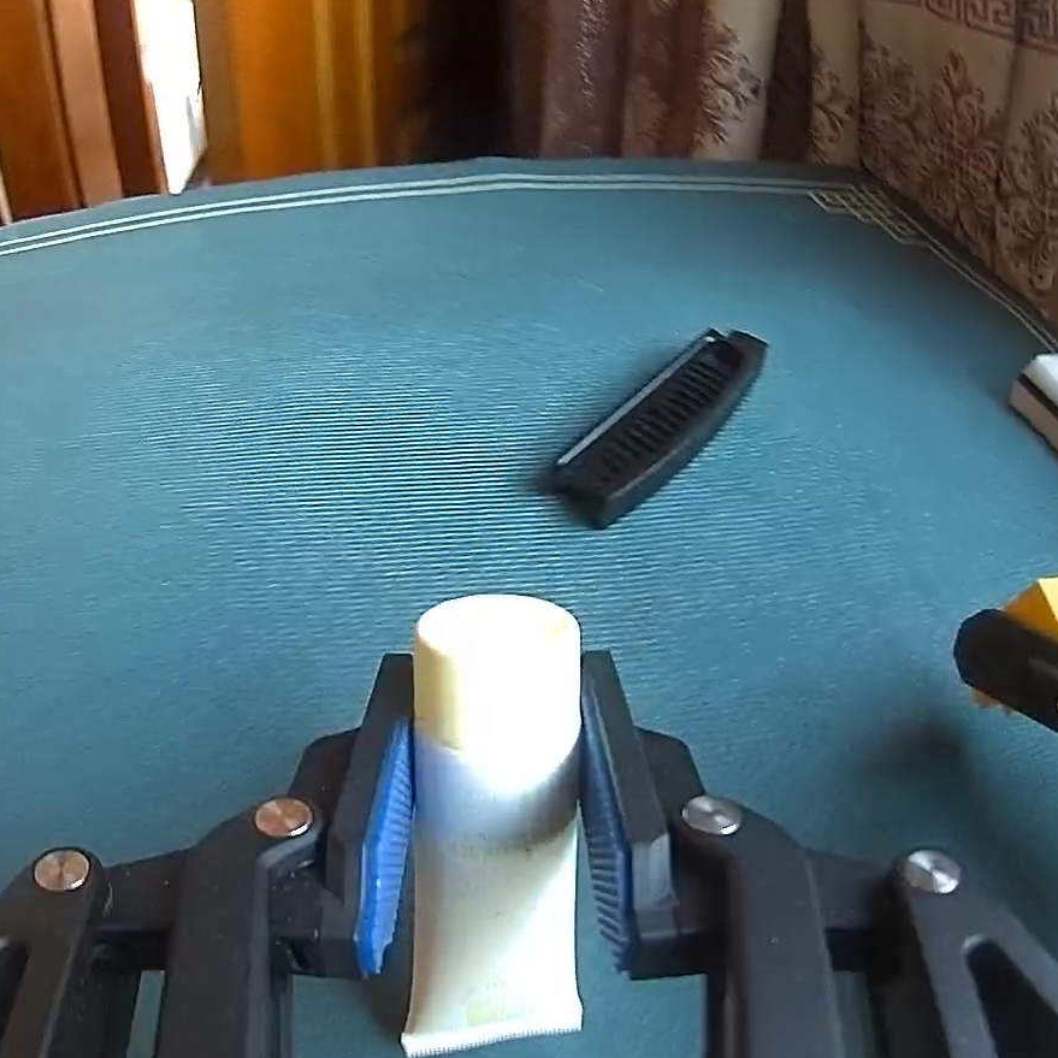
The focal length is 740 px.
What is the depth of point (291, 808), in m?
0.08
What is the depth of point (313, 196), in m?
0.41
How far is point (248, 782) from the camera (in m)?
0.17
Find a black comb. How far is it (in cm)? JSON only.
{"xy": [637, 450], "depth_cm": 23.0}
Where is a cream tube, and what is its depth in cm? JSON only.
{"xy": [496, 662], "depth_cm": 10.0}
